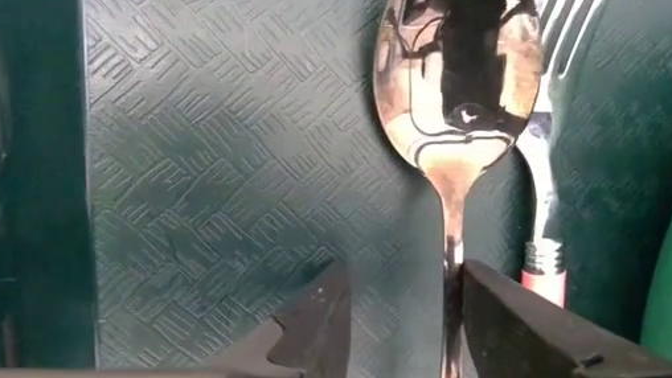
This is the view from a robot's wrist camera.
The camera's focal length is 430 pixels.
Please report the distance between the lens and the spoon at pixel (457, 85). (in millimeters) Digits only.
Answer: 96
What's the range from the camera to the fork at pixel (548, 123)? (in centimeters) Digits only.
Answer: 12.0
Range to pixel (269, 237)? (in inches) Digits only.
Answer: 4.1
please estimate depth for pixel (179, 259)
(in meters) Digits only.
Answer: 0.098
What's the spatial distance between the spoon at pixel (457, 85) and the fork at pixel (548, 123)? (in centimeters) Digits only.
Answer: 4.1
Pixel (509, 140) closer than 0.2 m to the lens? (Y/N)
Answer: Y.
